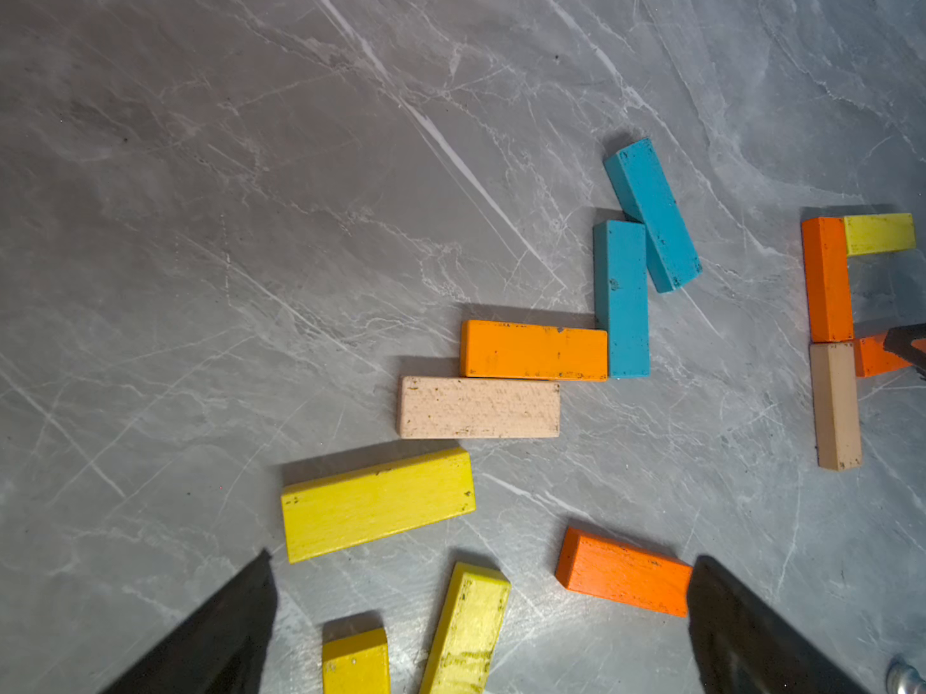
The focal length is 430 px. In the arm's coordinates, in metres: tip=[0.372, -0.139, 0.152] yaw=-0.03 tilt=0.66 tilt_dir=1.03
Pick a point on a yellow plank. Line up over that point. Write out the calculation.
Yellow plank: pixel (352, 659)
Going straight down, the gripper lands at: (399, 474)
Error right in the picture ≈ -0.020 m
Error up in the picture ≈ -0.077 m
Picture right, in the arm's axes = (cos(yaw), sin(yaw)) = (cos(-0.03), sin(-0.03)) = (1.000, -0.030)
Picture up, in the arm's axes = (-sin(yaw), cos(yaw)) = (0.030, 1.000)
Move = error right · picture right + error up · picture up = -0.020 · (1.000, -0.030) + (-0.077) · (0.030, 1.000) = (-0.022, -0.076) m
Goal = tip + move = (0.372, -0.139) + (-0.022, -0.076) = (0.350, -0.215) m
Distance to move = √((-0.022)² + (-0.076)²) = 0.079 m
Already lined up (within 0.02 m)? 0.079 ≥ 0.02, so no
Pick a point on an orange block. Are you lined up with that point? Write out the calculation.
Orange block: pixel (607, 570)
Going straight down, the gripper lands at: (399, 474)
Error right in the picture ≈ 0.119 m
Error up in the picture ≈ -0.059 m
Picture right, in the arm's axes = (cos(yaw), sin(yaw)) = (cos(-0.03), sin(-0.03)) = (1.000, -0.030)
Picture up, in the arm's axes = (-sin(yaw), cos(yaw)) = (0.030, 1.000)
Move = error right · picture right + error up · picture up = 0.119 · (1.000, -0.030) + (-0.059) · (0.030, 1.000) = (0.117, -0.063) m
Goal = tip + move = (0.372, -0.139) + (0.117, -0.063) = (0.489, -0.202) m
Distance to move = √(0.117² + (-0.063)²) = 0.133 m
Lined up (within 0.02 m)? 0.133 ≥ 0.02, so no
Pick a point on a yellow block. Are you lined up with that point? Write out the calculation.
Yellow block: pixel (343, 511)
Going straight down, the gripper lands at: (399, 474)
Error right in the picture ≈ -0.025 m
Error up in the picture ≈ -0.014 m
Picture right, in the arm's axes = (cos(yaw), sin(yaw)) = (cos(-0.03), sin(-0.03)) = (1.000, -0.030)
Picture up, in the arm's axes = (-sin(yaw), cos(yaw)) = (0.030, 1.000)
Move = error right · picture right + error up · picture up = -0.025 · (1.000, -0.030) + (-0.014) · (0.030, 1.000) = (-0.025, -0.013) m
Goal = tip + move = (0.372, -0.139) + (-0.025, -0.013) = (0.347, -0.152) m
Distance to move = √((-0.025)² + (-0.013)²) = 0.028 m
Lined up (within 0.02 m)? 0.028 ≥ 0.02, so no
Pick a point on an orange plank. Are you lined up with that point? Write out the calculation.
Orange plank: pixel (828, 285)
Going straight down, the gripper lands at: (399, 474)
Error right in the picture ≈ 0.320 m
Error up in the picture ≈ 0.107 m
Picture right, in the arm's axes = (cos(yaw), sin(yaw)) = (cos(-0.03), sin(-0.03)) = (1.000, -0.030)
Picture up, in the arm's axes = (-sin(yaw), cos(yaw)) = (0.030, 1.000)
Move = error right · picture right + error up · picture up = 0.320 · (1.000, -0.030) + 0.107 · (0.030, 1.000) = (0.323, 0.097) m
Goal = tip + move = (0.372, -0.139) + (0.323, 0.097) = (0.695, -0.042) m
Distance to move = √(0.323² + 0.097²) = 0.337 m
Lined up (within 0.02 m)? 0.337 ≥ 0.02, so no
